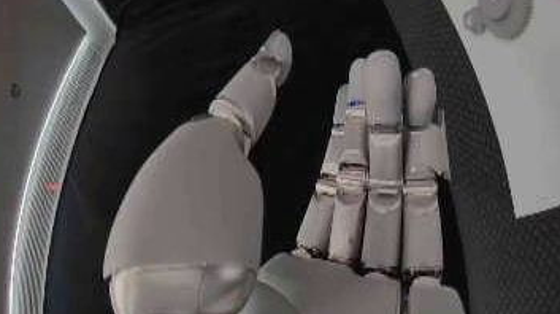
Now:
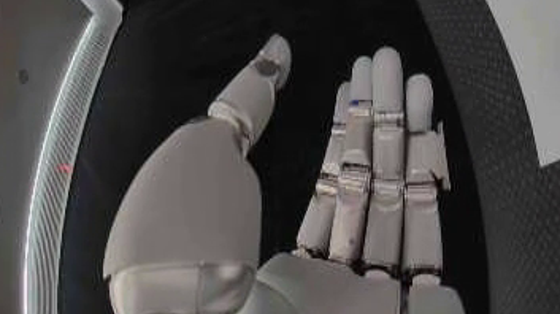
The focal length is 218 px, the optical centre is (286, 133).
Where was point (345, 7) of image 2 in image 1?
[334, 41]
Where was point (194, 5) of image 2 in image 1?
[187, 32]
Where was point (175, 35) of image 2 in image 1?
[167, 61]
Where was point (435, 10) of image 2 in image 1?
[420, 56]
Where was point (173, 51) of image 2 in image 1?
[165, 77]
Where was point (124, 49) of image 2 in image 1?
[116, 70]
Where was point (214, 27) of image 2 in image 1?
[206, 56]
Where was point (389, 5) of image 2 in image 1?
[377, 39]
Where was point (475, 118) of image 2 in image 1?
[456, 163]
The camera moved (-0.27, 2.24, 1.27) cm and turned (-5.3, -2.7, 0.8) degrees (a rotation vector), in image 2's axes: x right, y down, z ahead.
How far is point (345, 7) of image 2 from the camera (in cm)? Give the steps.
Match in image 1: (334, 41)
Lens distortion: too large to triangulate
Estimated depth ≈ 85.5 cm
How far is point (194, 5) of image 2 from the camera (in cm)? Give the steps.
Match in image 1: (187, 32)
Lens distortion: too large to triangulate
Estimated depth ≈ 119.2 cm
